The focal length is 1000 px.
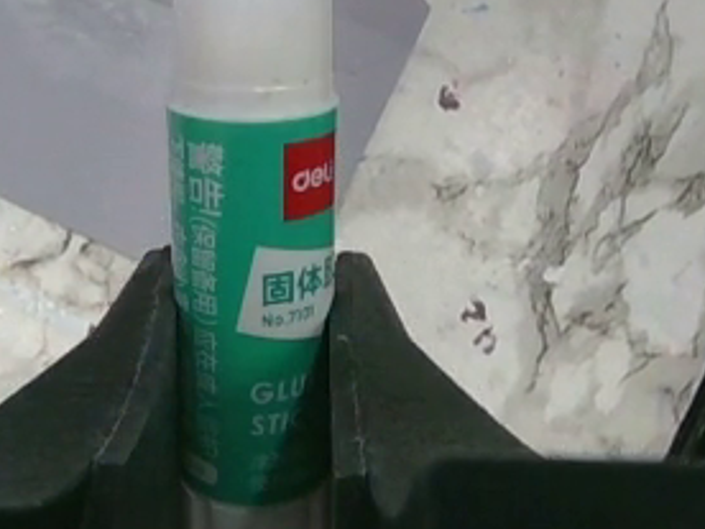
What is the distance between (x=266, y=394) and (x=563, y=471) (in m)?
0.084

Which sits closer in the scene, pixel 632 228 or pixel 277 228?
pixel 277 228

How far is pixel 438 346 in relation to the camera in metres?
0.376

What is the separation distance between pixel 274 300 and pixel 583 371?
0.293 metres

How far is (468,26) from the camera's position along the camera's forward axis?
0.374m

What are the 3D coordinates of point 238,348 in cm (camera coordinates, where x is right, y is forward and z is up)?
(-1.3, 11.4, -0.9)

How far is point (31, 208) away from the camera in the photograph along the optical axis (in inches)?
13.47

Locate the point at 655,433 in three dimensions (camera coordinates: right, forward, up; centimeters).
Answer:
(11.5, 39.5, -6.3)

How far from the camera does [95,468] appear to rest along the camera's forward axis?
0.243 ft

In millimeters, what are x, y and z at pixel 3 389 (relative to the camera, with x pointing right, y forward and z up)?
(-119, 344, -42)

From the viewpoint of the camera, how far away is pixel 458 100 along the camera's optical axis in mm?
374

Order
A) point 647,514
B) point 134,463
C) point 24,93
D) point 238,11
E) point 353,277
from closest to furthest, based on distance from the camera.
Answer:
point 647,514 → point 134,463 → point 238,11 → point 353,277 → point 24,93

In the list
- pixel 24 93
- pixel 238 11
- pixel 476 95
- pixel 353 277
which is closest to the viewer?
pixel 238 11

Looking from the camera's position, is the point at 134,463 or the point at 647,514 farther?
the point at 134,463

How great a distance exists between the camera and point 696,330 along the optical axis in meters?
0.398

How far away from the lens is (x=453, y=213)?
0.375 m

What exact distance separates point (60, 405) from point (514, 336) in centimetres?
30.5

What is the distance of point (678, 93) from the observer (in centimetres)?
39.3

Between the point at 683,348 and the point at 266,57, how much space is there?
328 millimetres

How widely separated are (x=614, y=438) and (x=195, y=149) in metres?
0.317

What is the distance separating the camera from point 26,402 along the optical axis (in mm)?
91

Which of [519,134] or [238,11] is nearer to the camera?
[238,11]
